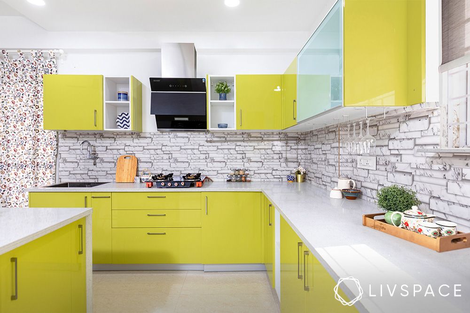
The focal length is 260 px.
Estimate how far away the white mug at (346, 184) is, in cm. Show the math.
Endpoints: (337, 183), (355, 183)
Real span ≈ 15.9 cm
Span in the image = 355 − 337 = 18 px
Distance from the camera = focal length × real span / span in the image = 260 × 15.9 / 18 = 229.7 cm
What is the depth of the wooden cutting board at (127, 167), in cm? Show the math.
Endpoints: (126, 154), (126, 182)
Real span ≈ 37.5 cm
Span in the image = 182 − 154 = 28 px
Distance from the camera = focal length × real span / span in the image = 260 × 37.5 / 28 = 348.2 cm
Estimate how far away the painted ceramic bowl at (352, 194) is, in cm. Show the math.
Endpoints: (341, 192), (360, 192)
Real span ≈ 15.4 cm
Span in the image = 360 − 341 = 19 px
Distance from the camera = focal length × real span / span in the image = 260 × 15.4 / 19 = 210.7 cm
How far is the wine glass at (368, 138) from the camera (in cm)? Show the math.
Endpoints: (368, 119), (368, 154)
Real span ≈ 22.0 cm
Span in the image = 154 − 119 = 35 px
Distance from the camera = focal length × real span / span in the image = 260 × 22.0 / 35 = 163.4 cm
